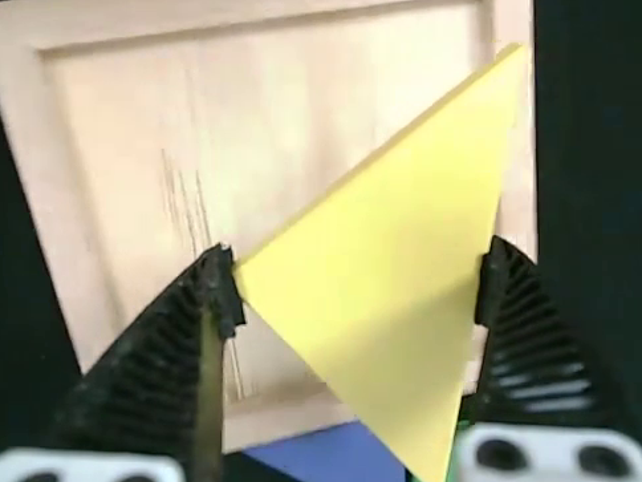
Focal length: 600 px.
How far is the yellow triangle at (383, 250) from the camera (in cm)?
12.8
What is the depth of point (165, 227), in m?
0.147
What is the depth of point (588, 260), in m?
0.186
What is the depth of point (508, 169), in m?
0.163
